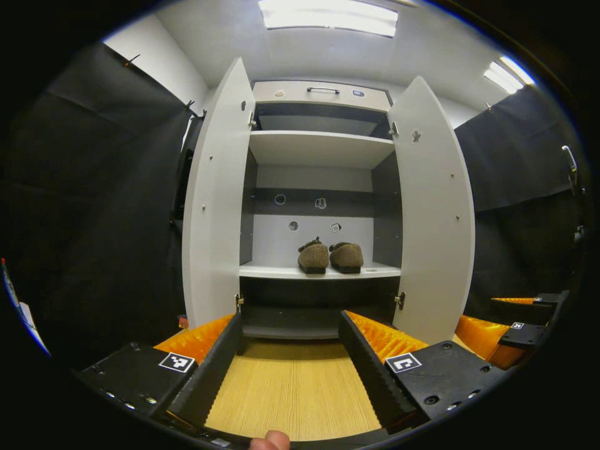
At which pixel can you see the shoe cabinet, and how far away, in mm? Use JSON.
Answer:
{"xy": [320, 188], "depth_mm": 804}

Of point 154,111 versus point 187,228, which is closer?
point 187,228

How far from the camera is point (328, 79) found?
56.5cm

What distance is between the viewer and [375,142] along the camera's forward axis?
55.1 cm

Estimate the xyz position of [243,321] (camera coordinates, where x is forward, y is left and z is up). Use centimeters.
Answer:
(51.2, 16.7, -32.5)

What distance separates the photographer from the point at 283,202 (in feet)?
2.642

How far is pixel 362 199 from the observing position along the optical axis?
80.0 cm

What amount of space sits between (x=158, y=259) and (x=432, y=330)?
1.087 m

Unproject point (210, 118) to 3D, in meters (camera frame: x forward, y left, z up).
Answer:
(0.270, 0.150, 0.206)

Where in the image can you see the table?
(289,391)

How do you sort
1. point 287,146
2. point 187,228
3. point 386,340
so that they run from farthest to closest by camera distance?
point 287,146, point 187,228, point 386,340

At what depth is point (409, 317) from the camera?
42.6 cm

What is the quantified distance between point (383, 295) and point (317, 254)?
13.14 inches

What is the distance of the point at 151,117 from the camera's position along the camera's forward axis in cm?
66.1

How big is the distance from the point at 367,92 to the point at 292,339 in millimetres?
1040

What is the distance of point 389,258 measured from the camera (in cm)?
63.8

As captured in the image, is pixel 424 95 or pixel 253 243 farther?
pixel 253 243

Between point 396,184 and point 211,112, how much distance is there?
1.839 ft

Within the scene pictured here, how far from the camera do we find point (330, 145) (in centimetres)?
61.1
